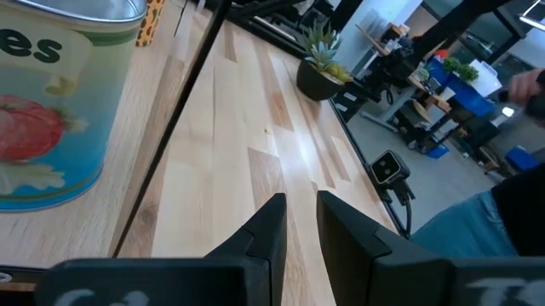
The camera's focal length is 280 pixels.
> From the wrist camera view, how far is the tomato can from the fingertips in inches?
4 in.
